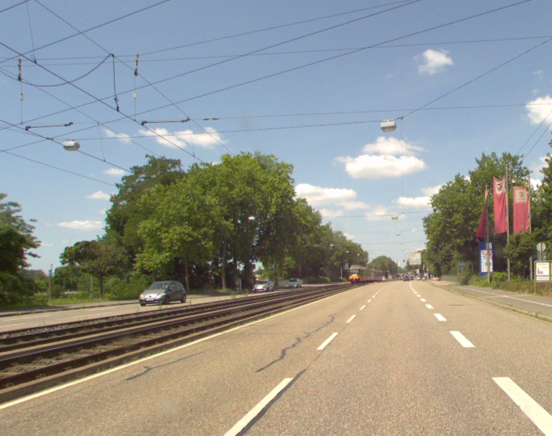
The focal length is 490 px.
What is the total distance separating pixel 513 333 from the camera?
10931mm

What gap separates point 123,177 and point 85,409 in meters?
59.7

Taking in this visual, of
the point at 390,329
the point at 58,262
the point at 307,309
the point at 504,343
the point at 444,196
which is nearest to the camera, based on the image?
the point at 504,343

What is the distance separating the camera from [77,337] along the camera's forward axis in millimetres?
15424

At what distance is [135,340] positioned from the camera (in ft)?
47.0

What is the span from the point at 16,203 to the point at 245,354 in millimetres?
50607

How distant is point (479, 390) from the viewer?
571 cm

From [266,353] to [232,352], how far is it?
0.74 metres

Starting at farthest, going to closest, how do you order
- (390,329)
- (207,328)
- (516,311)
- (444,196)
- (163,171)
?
(163,171), (444,196), (516,311), (207,328), (390,329)

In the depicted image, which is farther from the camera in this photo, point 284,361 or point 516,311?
point 516,311

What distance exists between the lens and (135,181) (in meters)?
65.7

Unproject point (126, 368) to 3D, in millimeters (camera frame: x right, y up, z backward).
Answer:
(-2433, -2555, -8998)

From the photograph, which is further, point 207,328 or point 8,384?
point 207,328

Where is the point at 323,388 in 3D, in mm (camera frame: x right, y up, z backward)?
(656, -2253, -6446)

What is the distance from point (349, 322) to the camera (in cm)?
1551

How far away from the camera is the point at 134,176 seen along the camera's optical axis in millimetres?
63506

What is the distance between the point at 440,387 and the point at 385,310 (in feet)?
47.2

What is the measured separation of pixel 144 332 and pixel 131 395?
30.5 feet

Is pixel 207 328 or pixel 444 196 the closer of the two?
pixel 207 328

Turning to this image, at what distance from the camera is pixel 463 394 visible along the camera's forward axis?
5.58m

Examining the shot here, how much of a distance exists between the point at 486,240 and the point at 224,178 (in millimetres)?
31732

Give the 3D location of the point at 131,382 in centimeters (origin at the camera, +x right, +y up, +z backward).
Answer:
(-199, -238, -762)

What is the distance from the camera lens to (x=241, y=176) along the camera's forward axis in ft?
212
